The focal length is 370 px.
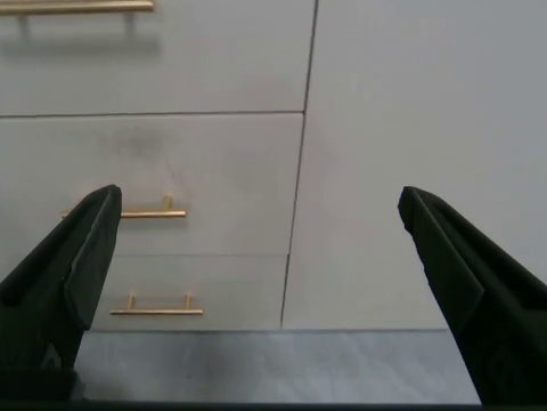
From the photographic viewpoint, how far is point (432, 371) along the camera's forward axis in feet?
2.417

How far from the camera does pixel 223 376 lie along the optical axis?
0.715 m

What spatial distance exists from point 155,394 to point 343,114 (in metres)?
0.614

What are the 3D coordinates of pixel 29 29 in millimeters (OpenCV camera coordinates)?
(-215, -156, 305)

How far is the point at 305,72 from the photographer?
0.366 meters

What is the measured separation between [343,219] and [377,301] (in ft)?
0.805

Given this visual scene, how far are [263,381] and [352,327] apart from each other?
204 millimetres

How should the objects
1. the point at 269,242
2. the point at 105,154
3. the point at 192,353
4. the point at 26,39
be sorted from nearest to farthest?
1. the point at 26,39
2. the point at 105,154
3. the point at 269,242
4. the point at 192,353

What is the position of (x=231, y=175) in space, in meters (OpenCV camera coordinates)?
(-0.051, -0.037, 0.448)

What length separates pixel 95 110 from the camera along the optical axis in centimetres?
36.7

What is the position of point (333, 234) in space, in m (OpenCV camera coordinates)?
(0.084, 0.041, 0.546)

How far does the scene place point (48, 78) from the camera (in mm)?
337

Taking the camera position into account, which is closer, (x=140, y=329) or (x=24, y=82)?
(x=24, y=82)

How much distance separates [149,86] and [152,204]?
0.166 metres

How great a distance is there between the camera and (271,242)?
0.547 meters

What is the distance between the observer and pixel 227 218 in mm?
500

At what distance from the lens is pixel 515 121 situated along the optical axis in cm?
42.9

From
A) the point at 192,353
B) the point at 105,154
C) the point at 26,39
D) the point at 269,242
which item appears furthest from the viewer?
the point at 192,353

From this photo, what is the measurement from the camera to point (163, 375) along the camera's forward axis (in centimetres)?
71.2

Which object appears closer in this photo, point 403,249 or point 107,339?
point 403,249

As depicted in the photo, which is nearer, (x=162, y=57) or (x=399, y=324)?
(x=162, y=57)

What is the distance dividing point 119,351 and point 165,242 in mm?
362

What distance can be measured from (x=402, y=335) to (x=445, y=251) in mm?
757
